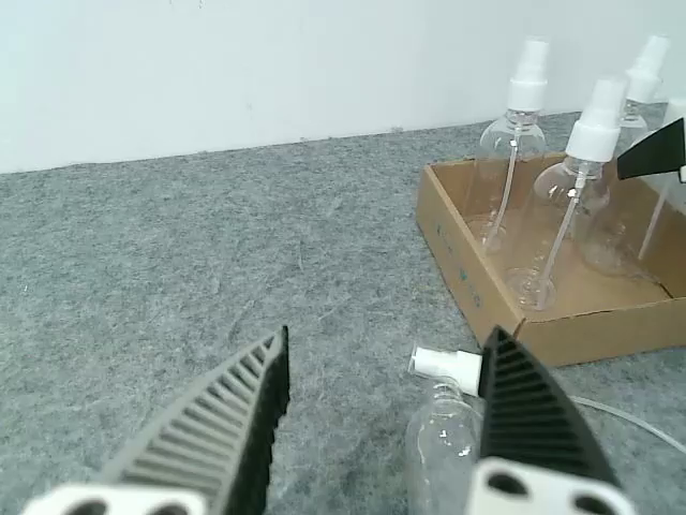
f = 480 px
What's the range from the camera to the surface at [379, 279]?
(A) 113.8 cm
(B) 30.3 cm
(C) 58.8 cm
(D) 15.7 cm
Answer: (B) 30.3 cm
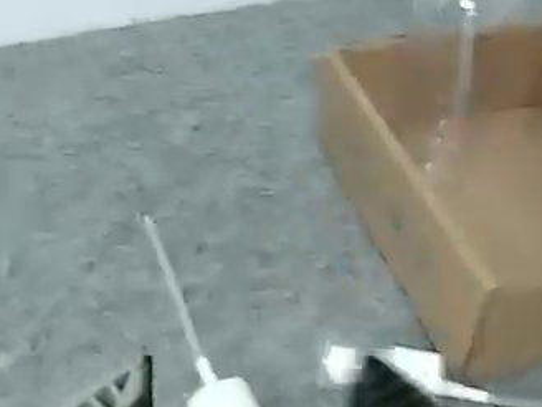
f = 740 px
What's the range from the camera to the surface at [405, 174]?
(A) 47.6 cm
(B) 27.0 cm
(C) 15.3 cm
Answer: (B) 27.0 cm
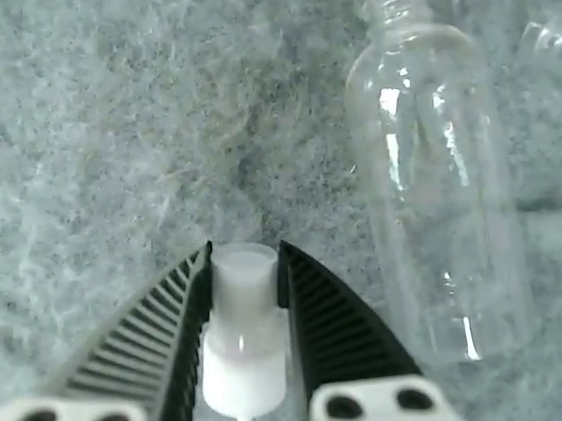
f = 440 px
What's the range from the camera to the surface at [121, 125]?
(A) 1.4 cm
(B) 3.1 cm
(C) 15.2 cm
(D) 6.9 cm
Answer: (C) 15.2 cm
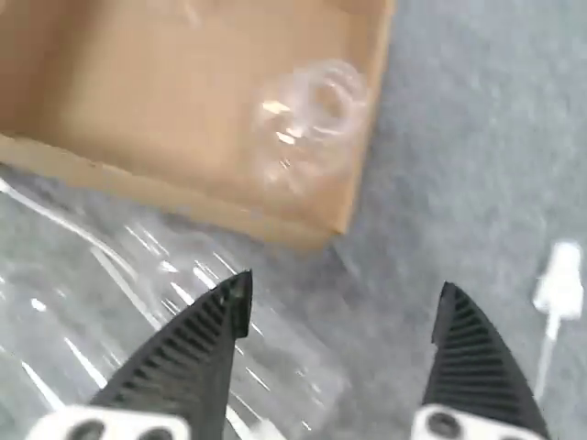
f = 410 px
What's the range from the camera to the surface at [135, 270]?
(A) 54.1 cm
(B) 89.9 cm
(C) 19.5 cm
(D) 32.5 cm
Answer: (C) 19.5 cm
